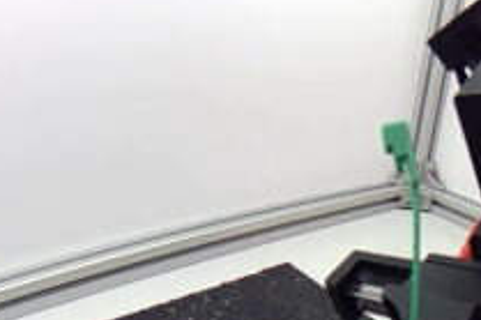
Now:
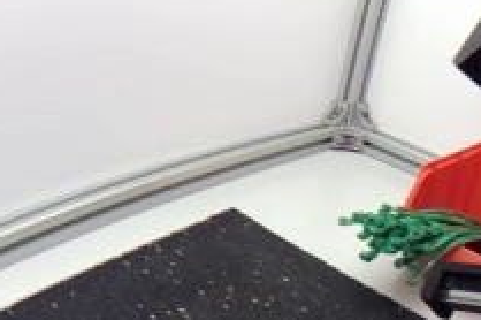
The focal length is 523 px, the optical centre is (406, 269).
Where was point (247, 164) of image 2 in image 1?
[308, 221]
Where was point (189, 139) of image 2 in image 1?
[249, 193]
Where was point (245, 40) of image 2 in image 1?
[304, 96]
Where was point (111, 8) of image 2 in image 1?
[166, 62]
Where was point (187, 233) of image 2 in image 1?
[237, 285]
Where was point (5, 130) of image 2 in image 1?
[62, 175]
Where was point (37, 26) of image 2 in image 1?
[92, 78]
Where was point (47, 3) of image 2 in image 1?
[101, 56]
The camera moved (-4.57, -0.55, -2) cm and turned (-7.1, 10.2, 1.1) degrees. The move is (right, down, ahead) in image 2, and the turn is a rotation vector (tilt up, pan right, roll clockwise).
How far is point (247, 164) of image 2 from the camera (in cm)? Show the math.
Match in image 1: (308, 221)
Lens distortion: too large to triangulate
Depth: about 73.3 cm
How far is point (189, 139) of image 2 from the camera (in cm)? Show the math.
Match in image 1: (249, 193)
Lens distortion: too large to triangulate
Depth: about 65.9 cm
